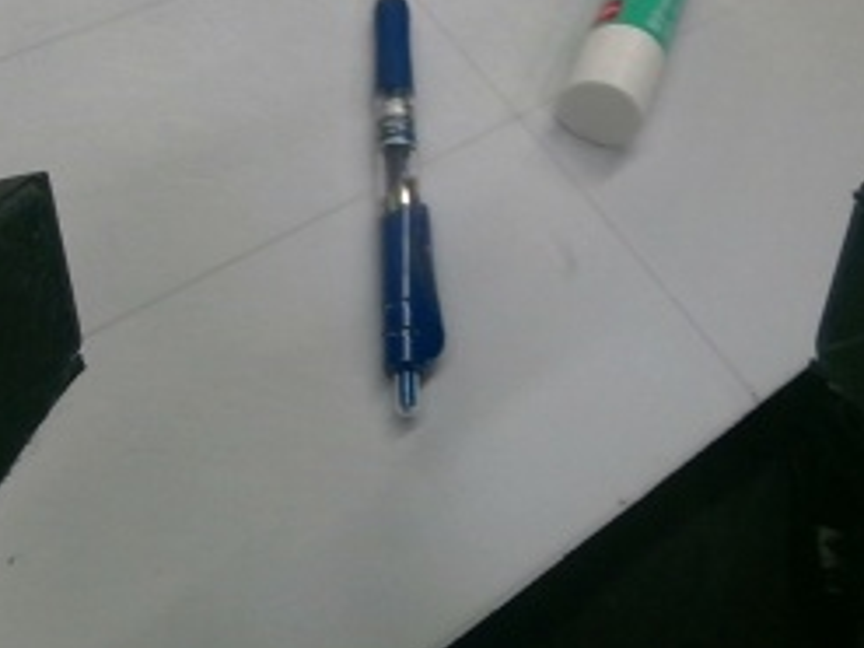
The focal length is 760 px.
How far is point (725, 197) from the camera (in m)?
0.23
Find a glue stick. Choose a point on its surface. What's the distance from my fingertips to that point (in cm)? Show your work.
Where the fingertips would meet: pixel (429, 240), depth: about 10.8 cm
Glue stick: pixel (620, 64), depth: about 21.9 cm
Forward = object depth - fingertip depth = 21.9 - 10.8 = 11.1 cm
Right of the fingertips: about 6.0 cm
Down from the fingertips: about -5.6 cm
Straight-line distance = sqrt(forward^2 + right^2 + down^2) = sqrt(11.1^2 + 6.0^2 + (-5.6)^2) = 13.8 cm
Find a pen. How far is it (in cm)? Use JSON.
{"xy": [407, 295], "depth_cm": 19.5}
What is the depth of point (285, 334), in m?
0.20
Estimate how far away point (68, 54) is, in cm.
22.6
